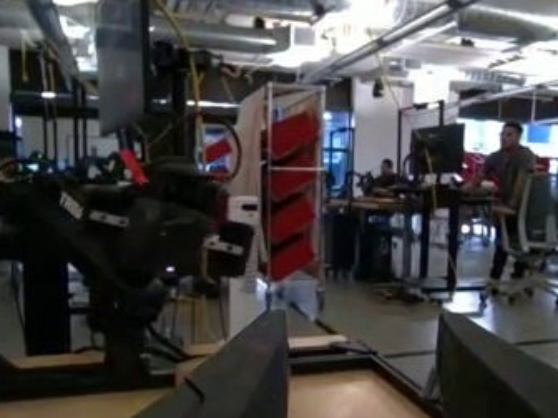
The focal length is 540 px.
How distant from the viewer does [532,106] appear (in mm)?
5663

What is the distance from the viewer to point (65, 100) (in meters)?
5.434

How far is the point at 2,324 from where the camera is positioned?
333.5 cm

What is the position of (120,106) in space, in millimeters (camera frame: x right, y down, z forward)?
(-361, -232, 1268)

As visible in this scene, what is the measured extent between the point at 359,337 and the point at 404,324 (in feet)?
1.632

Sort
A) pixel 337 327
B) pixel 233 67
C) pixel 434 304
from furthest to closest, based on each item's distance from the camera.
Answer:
pixel 233 67, pixel 434 304, pixel 337 327

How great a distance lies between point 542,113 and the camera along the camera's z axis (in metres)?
5.709

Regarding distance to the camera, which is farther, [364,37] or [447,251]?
[364,37]

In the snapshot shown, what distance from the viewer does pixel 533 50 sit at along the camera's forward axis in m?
5.797

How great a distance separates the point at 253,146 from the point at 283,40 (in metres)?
2.133

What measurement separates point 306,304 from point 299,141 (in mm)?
1270

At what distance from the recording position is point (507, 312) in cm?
414.8

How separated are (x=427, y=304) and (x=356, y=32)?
2.997 meters

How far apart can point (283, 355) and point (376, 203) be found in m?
4.873

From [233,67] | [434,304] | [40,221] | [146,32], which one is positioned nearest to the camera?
[40,221]

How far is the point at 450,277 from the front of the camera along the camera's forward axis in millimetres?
4589

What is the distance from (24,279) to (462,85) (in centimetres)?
566.3

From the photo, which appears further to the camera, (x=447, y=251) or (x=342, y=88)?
(x=342, y=88)

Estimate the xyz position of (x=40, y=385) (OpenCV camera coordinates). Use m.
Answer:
(-0.311, 0.231, 0.702)

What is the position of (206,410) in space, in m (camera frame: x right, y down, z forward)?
(-0.009, 0.025, 0.065)

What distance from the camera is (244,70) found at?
6.173 meters

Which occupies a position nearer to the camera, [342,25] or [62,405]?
[62,405]

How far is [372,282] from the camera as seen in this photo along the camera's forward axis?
5156 millimetres
